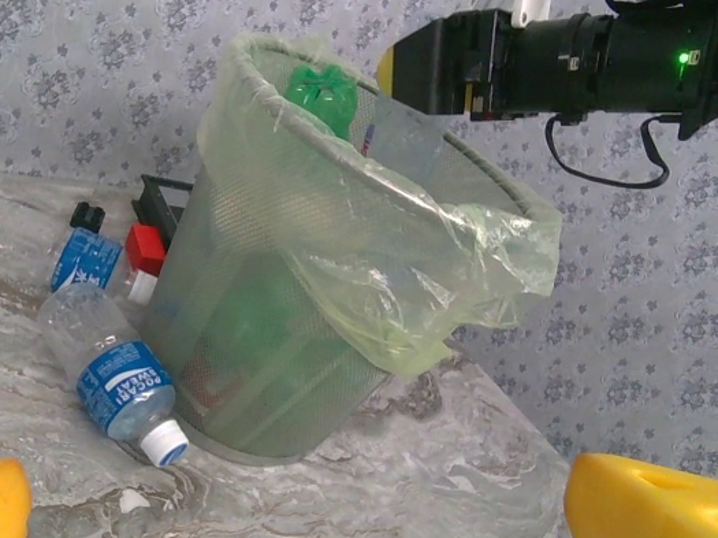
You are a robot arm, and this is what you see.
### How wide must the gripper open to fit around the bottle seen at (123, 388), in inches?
2.4

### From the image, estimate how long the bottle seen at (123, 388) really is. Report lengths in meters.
0.165

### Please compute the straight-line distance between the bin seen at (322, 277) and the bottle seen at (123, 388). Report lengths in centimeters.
17.6

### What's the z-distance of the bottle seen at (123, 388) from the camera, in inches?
15.5

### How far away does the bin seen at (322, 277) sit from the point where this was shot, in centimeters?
32.3

